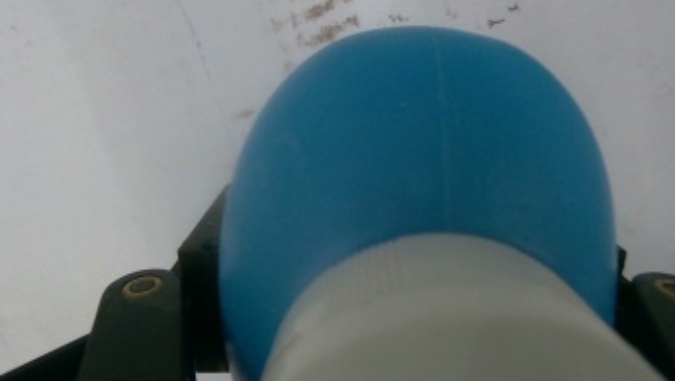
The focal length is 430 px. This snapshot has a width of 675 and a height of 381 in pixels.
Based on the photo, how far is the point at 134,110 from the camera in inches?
7.83

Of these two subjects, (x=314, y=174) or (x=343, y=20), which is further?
(x=343, y=20)

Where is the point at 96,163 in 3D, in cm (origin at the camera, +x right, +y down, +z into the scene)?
(-11.8, -1.3, 20.7)

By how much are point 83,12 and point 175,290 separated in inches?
6.59

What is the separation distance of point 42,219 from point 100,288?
0.046m

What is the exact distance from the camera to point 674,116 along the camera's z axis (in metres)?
0.188

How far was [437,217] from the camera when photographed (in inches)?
3.27

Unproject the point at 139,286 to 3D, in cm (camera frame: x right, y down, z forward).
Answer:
(-4.0, 1.9, 8.5)

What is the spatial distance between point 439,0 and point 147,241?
18.1 centimetres

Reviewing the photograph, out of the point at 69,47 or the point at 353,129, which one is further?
the point at 69,47

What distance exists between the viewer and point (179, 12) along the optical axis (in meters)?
0.186

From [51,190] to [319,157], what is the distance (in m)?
0.188

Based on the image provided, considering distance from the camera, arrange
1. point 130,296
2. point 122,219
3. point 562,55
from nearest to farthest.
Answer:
1. point 130,296
2. point 562,55
3. point 122,219

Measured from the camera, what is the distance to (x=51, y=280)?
226mm

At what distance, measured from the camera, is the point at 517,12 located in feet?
0.590

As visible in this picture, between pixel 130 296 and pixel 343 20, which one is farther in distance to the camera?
pixel 343 20

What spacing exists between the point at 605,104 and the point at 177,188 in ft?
0.669

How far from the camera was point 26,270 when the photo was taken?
0.739 ft

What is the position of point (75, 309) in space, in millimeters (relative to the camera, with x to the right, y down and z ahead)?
(-142, 64, 230)

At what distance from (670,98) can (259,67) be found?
185 millimetres

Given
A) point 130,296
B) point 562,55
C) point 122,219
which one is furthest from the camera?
point 122,219

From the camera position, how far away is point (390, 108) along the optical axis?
0.286 feet

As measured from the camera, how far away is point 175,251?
0.218 metres
